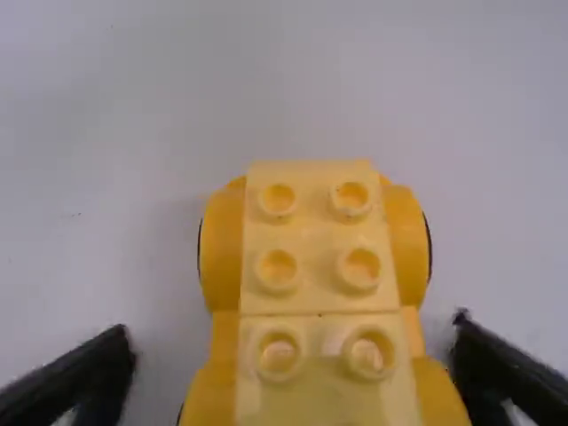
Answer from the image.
What's the range from the camera to the pale yellow sloped plastic block located at (318, 257)?
71 mm
open gripper how much for the pale yellow sloped plastic block located at (318, 257)?
30 mm
